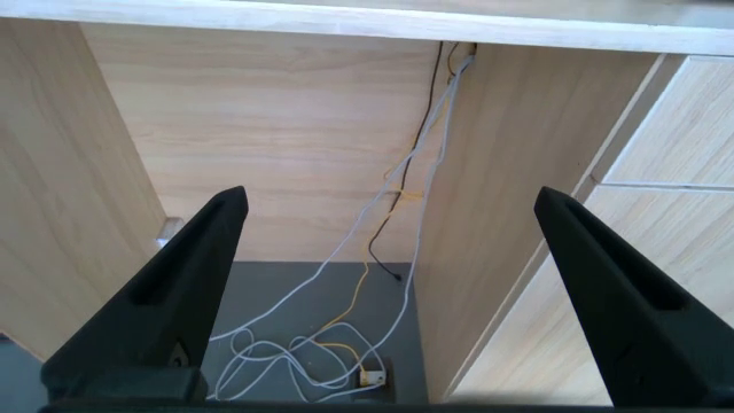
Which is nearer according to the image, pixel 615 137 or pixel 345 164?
pixel 615 137

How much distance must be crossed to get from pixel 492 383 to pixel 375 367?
39.1cm

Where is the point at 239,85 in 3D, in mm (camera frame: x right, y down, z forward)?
(-290, -286, 851)

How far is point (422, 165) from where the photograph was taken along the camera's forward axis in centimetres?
100.5

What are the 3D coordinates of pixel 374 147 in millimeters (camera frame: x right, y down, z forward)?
(10, -168, 968)

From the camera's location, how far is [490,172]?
653mm

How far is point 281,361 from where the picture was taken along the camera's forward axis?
3.581 feet

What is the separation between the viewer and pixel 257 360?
1.09 m

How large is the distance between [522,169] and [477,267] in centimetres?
22.9

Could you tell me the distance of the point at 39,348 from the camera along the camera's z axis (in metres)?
0.70

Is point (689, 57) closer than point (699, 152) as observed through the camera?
Yes

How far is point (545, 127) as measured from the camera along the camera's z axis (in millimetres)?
483

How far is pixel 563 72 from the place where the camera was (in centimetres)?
44.5

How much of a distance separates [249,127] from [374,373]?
0.73 metres

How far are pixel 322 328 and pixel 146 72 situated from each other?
2.613 ft

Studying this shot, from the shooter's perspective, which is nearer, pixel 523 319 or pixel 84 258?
pixel 523 319

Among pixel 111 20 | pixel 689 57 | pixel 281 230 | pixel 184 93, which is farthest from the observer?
pixel 281 230

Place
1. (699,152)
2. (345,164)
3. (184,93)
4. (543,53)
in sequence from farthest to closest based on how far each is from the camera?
(345,164)
(184,93)
(543,53)
(699,152)

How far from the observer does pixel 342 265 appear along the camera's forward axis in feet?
4.23

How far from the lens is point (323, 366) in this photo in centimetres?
108.9

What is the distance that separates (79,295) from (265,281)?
1.745 ft

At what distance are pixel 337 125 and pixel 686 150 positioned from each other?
2.296 feet

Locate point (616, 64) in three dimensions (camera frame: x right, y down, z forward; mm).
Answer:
(223, -137, 354)
